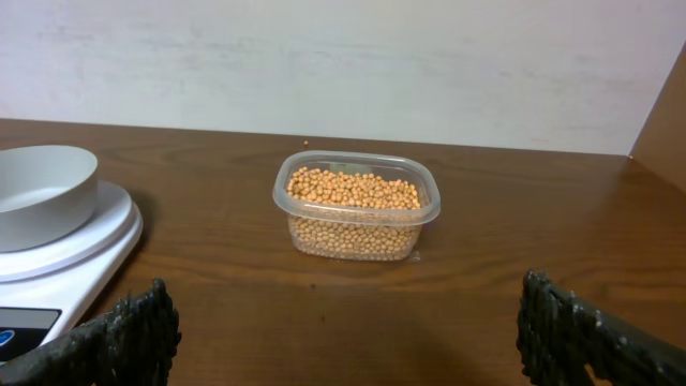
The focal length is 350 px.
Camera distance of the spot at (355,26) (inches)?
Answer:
20.9 in or so.
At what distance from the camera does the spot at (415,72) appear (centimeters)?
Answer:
Maybe 57.0 cm.
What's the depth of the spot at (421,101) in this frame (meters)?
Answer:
About 0.595 m from the camera.
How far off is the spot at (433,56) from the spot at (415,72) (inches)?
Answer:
Around 1.5 in, point to point.
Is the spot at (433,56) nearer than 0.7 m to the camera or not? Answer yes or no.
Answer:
yes
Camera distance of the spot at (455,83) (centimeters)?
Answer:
Its depth is about 58.1 cm.
